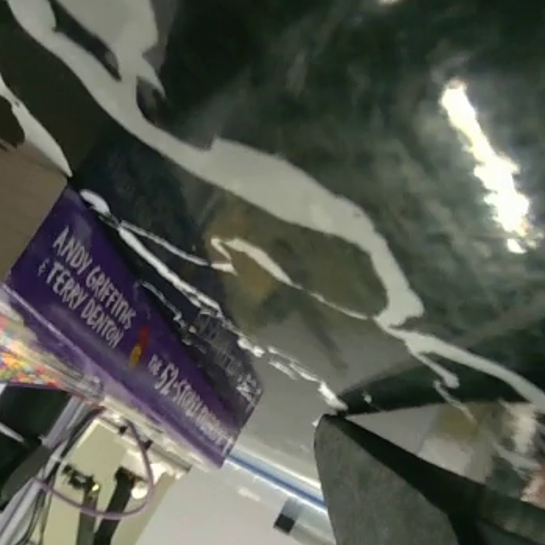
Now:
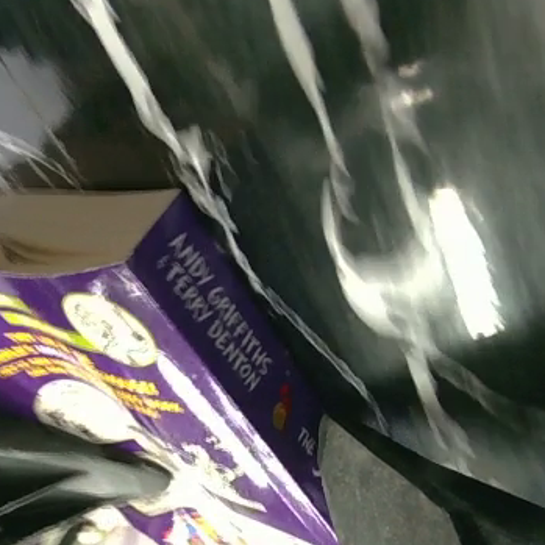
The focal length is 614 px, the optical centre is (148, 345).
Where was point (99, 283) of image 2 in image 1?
moved
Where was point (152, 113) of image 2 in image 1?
out of view
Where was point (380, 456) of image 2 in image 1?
on the gripper
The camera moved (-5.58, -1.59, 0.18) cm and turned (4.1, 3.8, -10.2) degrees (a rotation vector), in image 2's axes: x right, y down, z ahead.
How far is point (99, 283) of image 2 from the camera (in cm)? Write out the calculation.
Match in image 1: it moved, so can't triangulate
Depth by eye ≈ 11.8 cm
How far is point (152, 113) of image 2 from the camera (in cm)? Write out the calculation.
Match in image 1: out of view, so can't triangulate
Depth by eye ≈ 10.4 cm
